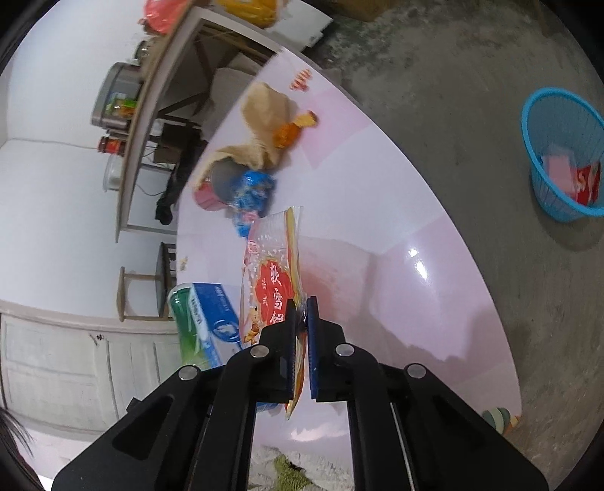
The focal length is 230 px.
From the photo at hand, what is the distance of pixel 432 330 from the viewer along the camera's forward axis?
0.12 meters

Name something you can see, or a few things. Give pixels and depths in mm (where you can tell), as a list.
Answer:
- blue trash basket (529, 124)
- blue wrapper (253, 188): 241 mm
- brown paper bag (264, 109): 222 mm

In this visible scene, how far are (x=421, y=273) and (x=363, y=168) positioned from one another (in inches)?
3.63

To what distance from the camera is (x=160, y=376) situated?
4.349 feet

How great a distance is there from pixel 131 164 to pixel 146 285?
1003 millimetres

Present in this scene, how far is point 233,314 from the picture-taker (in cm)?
28.4

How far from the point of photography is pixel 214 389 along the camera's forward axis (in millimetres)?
62

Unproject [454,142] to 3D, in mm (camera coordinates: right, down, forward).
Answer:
(436, -301, 495)

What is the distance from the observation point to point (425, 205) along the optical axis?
130 mm

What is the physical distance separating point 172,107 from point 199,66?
370mm

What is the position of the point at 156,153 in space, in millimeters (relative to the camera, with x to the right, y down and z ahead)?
(-1024, -695, 1344)

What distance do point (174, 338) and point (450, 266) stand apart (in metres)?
1.92

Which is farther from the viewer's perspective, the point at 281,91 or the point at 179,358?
the point at 179,358

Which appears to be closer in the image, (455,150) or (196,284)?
(196,284)

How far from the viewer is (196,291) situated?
0.973 ft

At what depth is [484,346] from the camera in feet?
0.29

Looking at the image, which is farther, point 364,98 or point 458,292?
point 364,98

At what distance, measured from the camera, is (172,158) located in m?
1.44
